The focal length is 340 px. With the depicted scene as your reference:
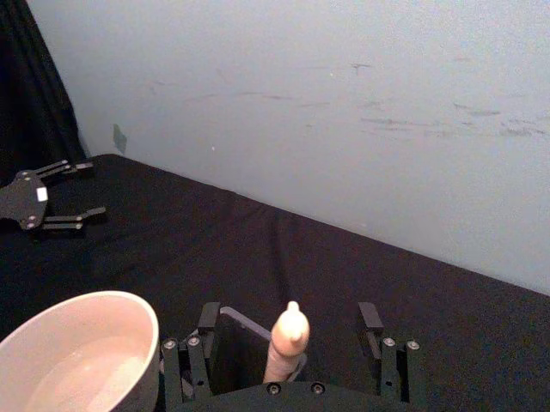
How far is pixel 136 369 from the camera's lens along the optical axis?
30.1 cm

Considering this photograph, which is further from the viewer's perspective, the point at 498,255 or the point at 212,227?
the point at 212,227

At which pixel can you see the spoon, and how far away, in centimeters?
(288, 344), 15.0 centimeters

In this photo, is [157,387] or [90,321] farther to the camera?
[90,321]

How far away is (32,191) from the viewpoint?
35.5 cm

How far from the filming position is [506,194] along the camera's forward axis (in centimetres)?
33.5

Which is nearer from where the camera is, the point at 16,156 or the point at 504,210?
the point at 504,210

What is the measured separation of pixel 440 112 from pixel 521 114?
6.8 cm

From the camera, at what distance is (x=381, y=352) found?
133 millimetres

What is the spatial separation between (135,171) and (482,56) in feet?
2.145

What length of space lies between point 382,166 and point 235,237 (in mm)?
220

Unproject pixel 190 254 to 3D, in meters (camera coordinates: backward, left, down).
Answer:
(-0.459, 0.112, 0.065)

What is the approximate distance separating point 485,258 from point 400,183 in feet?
0.411

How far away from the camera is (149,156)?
0.748 metres

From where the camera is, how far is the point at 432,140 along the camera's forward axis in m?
0.358

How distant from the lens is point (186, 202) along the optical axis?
58.6cm

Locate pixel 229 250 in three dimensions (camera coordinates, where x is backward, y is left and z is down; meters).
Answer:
(-0.460, 0.060, 0.060)

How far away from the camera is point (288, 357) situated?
0.516ft
